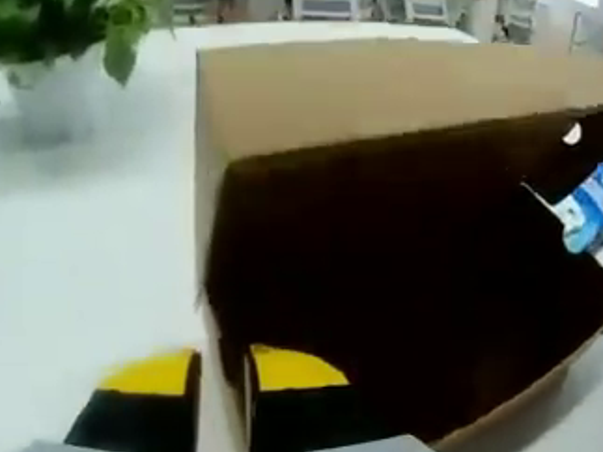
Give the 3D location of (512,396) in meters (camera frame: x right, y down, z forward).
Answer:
(0.176, 0.141, 0.266)

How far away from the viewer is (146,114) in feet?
1.79

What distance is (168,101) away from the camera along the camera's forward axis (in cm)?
57.9

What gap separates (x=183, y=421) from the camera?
78 millimetres

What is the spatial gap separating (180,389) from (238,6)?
3.06 metres

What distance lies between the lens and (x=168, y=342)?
28.1 cm

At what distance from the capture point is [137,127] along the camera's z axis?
51.3 cm

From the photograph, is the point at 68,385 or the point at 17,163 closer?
the point at 68,385

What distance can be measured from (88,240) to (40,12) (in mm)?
256

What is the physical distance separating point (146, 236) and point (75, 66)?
24.8 centimetres

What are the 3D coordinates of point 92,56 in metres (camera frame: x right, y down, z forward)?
(-0.259, -0.211, 0.412)

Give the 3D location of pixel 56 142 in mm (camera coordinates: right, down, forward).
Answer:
(-338, -111, 465)

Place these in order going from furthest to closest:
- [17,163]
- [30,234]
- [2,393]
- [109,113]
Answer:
[109,113]
[17,163]
[30,234]
[2,393]

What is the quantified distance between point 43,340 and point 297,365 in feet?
0.85

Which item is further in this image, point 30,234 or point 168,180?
point 168,180

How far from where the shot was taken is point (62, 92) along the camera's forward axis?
425mm

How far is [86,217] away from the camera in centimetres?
36.9

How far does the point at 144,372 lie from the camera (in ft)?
0.31

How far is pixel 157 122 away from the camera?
52.9 centimetres

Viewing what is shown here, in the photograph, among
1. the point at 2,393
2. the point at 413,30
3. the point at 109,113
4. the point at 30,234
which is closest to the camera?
the point at 2,393

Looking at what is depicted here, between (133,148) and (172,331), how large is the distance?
0.936ft

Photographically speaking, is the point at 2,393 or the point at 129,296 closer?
the point at 2,393

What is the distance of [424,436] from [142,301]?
9.64 inches
